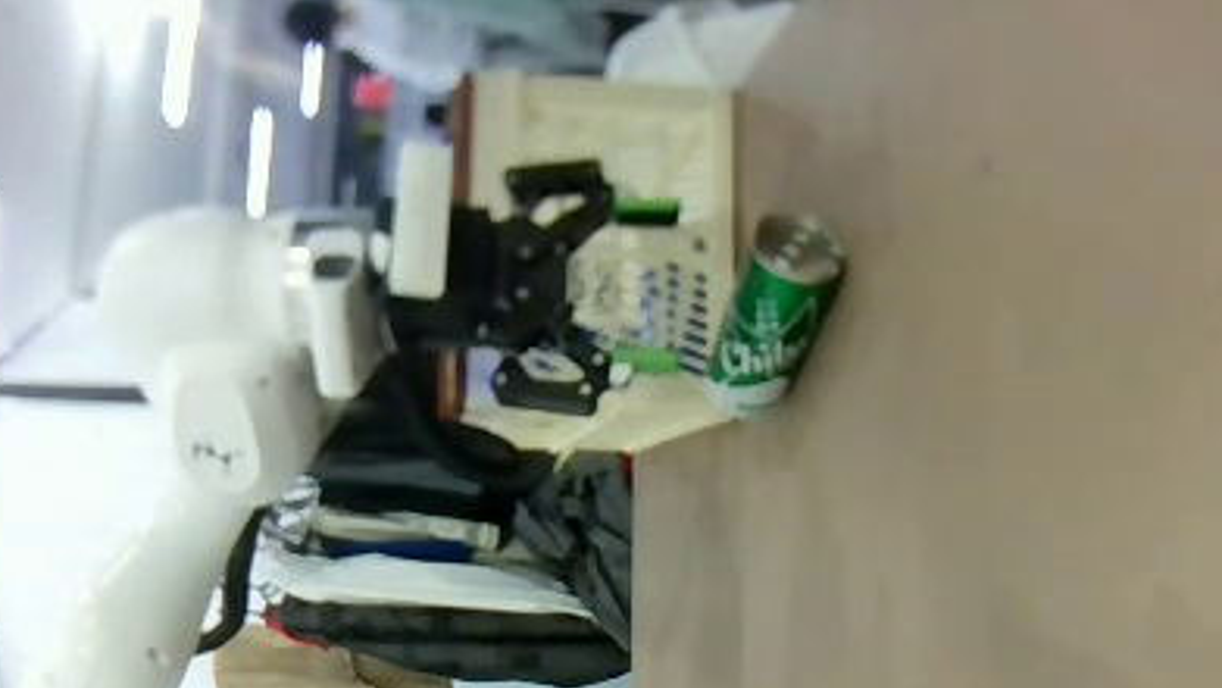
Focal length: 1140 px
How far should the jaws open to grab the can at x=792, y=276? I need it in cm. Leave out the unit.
5.5
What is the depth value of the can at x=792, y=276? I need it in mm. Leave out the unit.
610
